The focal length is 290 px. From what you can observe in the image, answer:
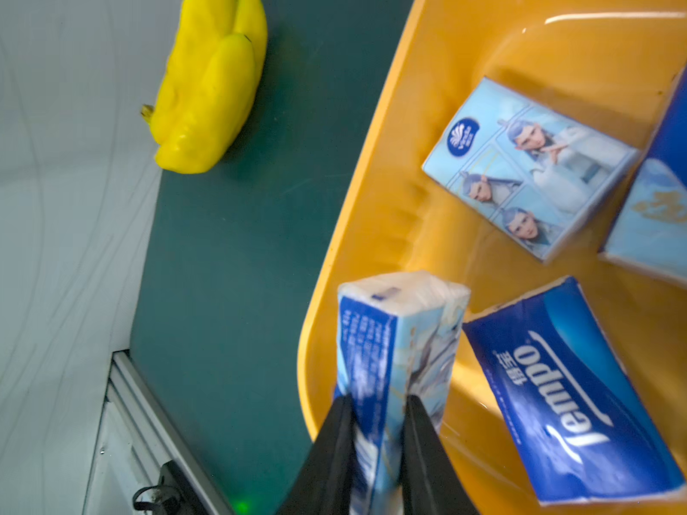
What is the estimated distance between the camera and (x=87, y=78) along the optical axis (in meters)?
0.360

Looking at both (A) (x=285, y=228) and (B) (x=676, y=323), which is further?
(A) (x=285, y=228)

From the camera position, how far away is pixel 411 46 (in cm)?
12.5

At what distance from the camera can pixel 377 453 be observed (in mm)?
81

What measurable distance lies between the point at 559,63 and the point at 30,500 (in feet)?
2.521

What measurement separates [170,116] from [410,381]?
0.307 m

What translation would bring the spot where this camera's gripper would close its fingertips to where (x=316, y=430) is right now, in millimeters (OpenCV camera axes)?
(-20, 26, 43)

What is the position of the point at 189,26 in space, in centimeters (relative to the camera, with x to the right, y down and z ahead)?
(-12.7, -17.9, 24.8)

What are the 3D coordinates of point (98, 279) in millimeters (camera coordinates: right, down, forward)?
(-333, 28, 423)

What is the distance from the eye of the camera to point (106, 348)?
45.8cm

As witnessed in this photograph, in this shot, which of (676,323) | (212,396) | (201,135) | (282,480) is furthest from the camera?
(212,396)

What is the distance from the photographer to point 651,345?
11.6 centimetres

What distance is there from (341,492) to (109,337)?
0.514 metres

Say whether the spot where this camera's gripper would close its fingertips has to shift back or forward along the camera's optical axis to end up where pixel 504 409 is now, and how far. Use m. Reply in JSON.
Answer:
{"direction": "forward", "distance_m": 0.029}

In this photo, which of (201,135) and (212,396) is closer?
(201,135)

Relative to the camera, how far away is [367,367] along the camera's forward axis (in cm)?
8.2

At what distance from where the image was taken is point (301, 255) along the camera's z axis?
0.249 m

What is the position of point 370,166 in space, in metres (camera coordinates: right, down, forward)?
(0.013, -0.041, 0.137)

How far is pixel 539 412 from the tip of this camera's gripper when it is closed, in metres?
0.078

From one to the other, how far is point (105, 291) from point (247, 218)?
285mm

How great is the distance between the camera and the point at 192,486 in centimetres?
31.6

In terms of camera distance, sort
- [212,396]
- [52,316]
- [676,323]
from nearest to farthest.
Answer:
1. [676,323]
2. [212,396]
3. [52,316]

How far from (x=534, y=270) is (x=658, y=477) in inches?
3.31

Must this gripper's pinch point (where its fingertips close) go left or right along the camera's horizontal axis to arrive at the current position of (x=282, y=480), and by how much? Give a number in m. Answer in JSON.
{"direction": "left", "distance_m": 0.057}

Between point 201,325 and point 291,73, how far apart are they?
260mm

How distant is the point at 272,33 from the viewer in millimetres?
292

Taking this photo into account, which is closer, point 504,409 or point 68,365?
point 504,409
